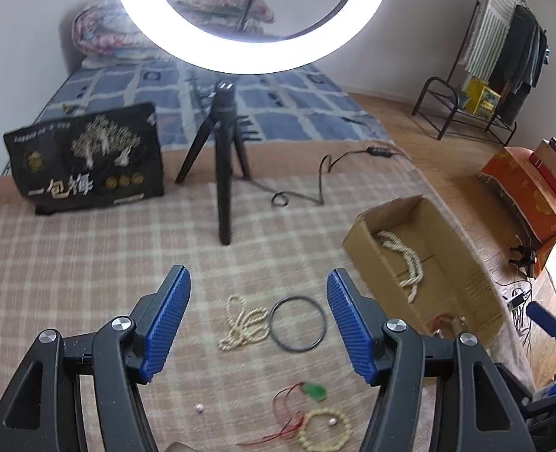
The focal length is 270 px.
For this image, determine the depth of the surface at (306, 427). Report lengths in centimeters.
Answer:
Around 22.7 centimetres.
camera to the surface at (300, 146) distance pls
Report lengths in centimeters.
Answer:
It's about 52.8 centimetres away.
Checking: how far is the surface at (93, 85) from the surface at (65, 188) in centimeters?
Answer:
The distance is about 57.2 centimetres.
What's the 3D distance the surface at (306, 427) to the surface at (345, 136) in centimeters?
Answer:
Estimated: 61.1 centimetres.
